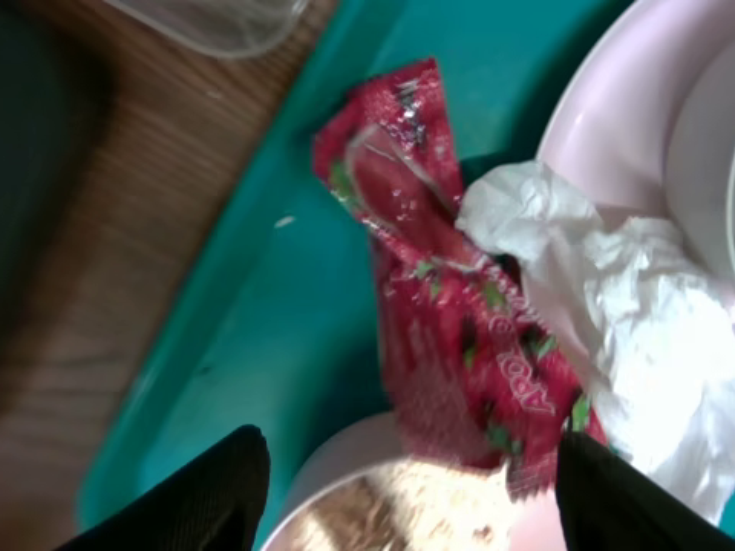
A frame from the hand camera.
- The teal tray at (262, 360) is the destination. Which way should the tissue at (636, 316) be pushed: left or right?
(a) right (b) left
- b
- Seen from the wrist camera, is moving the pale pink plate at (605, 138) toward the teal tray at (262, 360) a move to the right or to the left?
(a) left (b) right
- a
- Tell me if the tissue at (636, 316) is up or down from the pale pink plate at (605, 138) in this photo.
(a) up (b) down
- b
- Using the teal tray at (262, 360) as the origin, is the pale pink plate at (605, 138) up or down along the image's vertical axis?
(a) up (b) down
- a
